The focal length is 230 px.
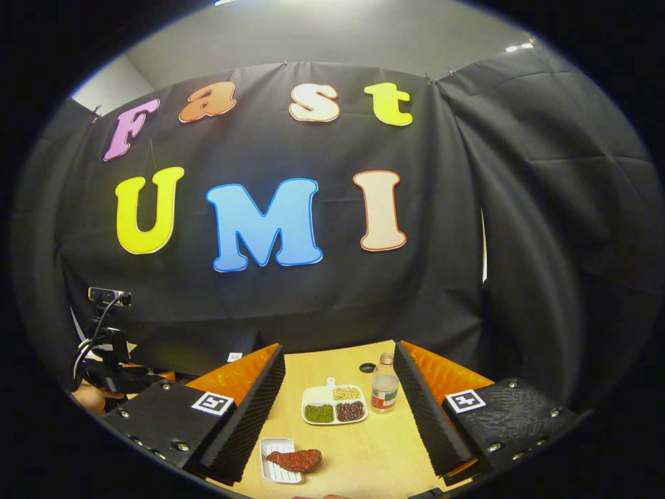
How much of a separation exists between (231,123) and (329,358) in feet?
3.087

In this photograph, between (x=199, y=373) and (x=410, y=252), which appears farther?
(x=410, y=252)

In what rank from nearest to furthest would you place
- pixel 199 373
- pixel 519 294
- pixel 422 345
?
pixel 199 373 → pixel 519 294 → pixel 422 345

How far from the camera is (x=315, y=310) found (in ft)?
2.193

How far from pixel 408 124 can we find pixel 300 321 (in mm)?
910

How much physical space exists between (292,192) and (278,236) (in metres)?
0.156

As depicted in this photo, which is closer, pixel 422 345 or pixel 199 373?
pixel 199 373

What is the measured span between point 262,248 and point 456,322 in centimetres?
76.0

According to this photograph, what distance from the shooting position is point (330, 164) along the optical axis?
2.140 ft

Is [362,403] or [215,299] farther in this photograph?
[215,299]

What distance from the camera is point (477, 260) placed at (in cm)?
69.7

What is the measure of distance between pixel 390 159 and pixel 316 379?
825 mm

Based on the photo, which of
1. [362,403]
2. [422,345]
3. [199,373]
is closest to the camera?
[199,373]

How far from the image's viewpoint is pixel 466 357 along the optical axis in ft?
2.203

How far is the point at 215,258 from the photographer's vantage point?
59.0 centimetres

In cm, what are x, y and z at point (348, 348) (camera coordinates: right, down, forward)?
(5.3, 38.2, 68.4)

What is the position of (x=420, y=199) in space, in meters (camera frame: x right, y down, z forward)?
(0.310, -0.202, 0.715)

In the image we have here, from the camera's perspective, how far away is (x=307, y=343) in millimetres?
669

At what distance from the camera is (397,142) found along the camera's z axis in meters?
0.696

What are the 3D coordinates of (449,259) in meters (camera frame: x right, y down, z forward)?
(0.423, 0.039, 0.716)

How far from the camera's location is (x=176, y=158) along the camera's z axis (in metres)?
0.526

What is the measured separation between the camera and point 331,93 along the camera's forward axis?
0.644m

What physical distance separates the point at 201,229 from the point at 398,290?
2.220 ft
